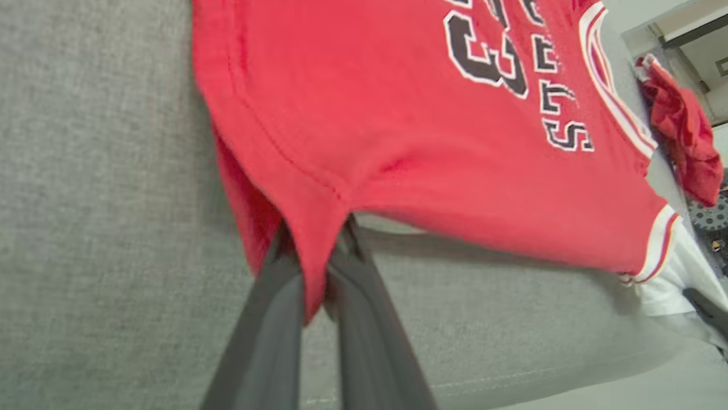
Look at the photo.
(1) Please estimate how far the surface at [149, 18] lies from the surface at [474, 329]. (Unit: centimetres) No need to be exact. Format: JSON
Solution: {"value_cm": 19}
(2) Please estimate how far the surface at [186, 89] lies from the surface at [24, 81]. (Unit: centimetres) No need to be exact. Format: JSON
Solution: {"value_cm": 4}
(3) Please estimate how far the surface at [0, 126] lies from the surface at [161, 182]. (Unit: centimetres) No need to be exact. Format: JSON
Solution: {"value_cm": 4}
(4) Tell me the depth offset from the surface at [64, 353] to the surface at [474, 329]. (Unit: centimetres) No need to be exact. Format: JSON
Solution: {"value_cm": 11}
(5) What is the distance between the camera and the surface at [24, 81]? (Unit: centimetres) No need to be exact. Format: JSON
Solution: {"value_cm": 9}
(6) How far from the camera would you say the surface at [186, 89] is? (Unit: centimetres) No need to be exact. Format: JSON
Solution: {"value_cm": 12}
(7) At what distance from the camera does the surface at [149, 18] appear? (Unit: centimetres) No need to be exact. Format: JSON
Solution: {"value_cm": 11}
(8) How far does the surface at [161, 182] lie from the point of view of this shot? (Unit: centimetres) No need to be exact. Format: JSON
Solution: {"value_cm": 11}
